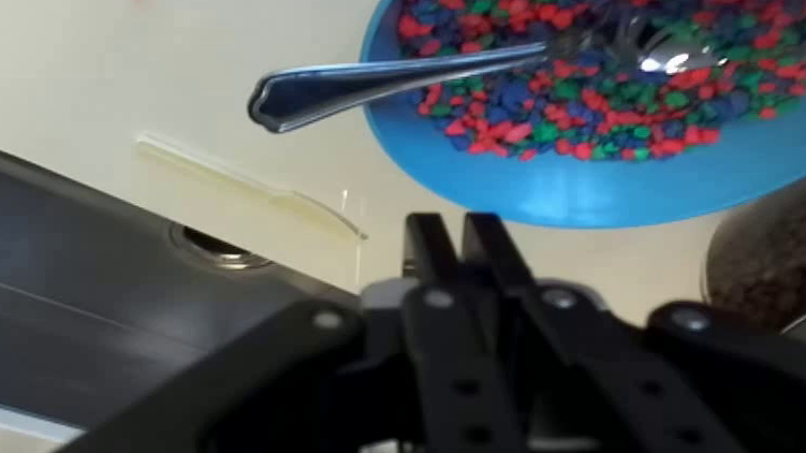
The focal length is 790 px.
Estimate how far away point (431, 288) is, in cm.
12.9
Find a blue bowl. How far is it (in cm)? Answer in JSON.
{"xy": [557, 191], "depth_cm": 33.6}
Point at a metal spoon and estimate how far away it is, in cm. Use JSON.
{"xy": [299, 95], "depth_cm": 25.7}
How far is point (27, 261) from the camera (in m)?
0.571
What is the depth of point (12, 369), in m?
0.785
